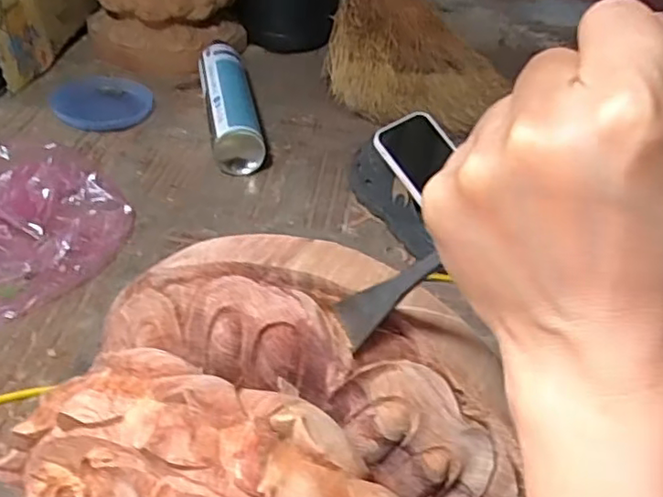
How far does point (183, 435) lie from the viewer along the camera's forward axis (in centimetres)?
21.8

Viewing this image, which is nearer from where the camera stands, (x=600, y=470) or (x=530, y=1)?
(x=600, y=470)

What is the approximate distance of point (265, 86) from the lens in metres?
0.980

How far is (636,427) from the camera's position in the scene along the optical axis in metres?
0.175

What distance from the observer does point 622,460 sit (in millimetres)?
175

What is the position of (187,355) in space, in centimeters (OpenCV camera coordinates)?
(-6.9, 5.1, 29.5)

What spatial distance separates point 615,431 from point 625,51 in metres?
0.101

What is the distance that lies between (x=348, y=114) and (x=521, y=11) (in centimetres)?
44.0

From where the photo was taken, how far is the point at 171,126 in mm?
853

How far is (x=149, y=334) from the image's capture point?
308mm

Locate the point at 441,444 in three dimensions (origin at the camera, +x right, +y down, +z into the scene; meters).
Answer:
(0.045, 0.081, 0.263)

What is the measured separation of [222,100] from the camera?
0.792 metres

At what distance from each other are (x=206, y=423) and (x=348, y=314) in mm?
74

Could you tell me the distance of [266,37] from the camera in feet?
3.427

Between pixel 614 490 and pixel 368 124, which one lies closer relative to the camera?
pixel 614 490

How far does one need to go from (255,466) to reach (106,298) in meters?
0.438

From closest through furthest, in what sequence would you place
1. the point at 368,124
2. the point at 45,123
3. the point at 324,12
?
the point at 45,123
the point at 368,124
the point at 324,12

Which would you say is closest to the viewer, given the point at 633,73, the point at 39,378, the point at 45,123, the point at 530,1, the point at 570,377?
the point at 633,73

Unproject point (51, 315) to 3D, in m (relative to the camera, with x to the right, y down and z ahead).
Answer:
(-0.265, 0.064, 0.576)

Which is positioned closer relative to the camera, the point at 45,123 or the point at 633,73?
the point at 633,73

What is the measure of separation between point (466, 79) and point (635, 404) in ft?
2.707

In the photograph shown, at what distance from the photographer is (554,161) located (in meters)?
0.163

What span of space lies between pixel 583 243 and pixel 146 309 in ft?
0.716
